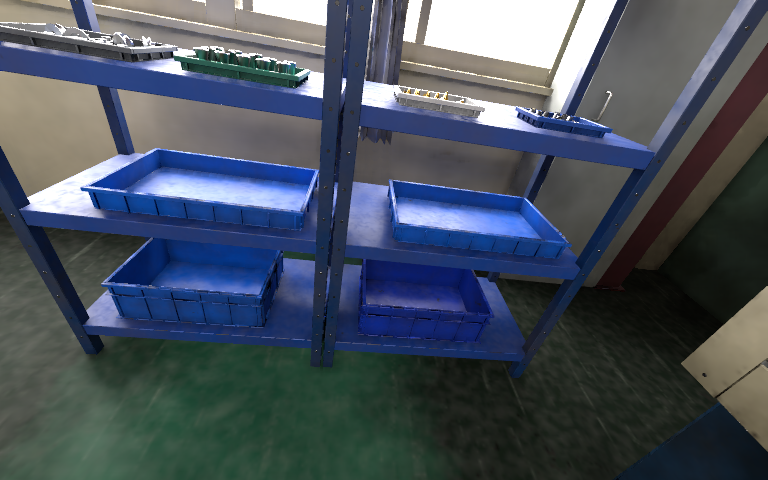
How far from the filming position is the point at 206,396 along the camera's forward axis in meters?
1.094

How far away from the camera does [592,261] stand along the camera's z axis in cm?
101.1

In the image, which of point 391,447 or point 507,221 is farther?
point 507,221

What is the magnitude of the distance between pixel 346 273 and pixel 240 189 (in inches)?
25.23

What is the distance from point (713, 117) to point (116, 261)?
303.1 cm

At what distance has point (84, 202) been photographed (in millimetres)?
899

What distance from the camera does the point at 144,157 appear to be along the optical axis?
1062 mm

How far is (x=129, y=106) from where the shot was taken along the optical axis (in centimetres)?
159.6

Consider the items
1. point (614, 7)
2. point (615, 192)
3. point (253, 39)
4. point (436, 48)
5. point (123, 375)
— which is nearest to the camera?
point (614, 7)

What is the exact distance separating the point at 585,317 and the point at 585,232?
0.498 meters

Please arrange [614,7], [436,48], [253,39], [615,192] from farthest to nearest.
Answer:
[615,192]
[436,48]
[253,39]
[614,7]

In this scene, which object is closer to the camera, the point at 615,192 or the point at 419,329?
the point at 419,329

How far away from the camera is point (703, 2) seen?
1.213 m

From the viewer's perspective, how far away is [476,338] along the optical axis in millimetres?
1271

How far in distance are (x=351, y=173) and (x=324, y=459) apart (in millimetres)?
911

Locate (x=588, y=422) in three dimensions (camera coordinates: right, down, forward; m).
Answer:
(0.831, 0.742, 1.243)

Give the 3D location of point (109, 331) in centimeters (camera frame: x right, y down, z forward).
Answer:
(-98.2, 32.7, 109.5)

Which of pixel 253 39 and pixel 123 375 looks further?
pixel 253 39

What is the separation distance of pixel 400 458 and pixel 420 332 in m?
0.428

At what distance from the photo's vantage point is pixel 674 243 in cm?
225.9

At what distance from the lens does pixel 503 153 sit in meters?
1.824

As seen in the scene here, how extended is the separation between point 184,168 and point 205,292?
489 mm

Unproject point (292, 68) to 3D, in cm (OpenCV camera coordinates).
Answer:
(-23.6, -44.3, 79.1)
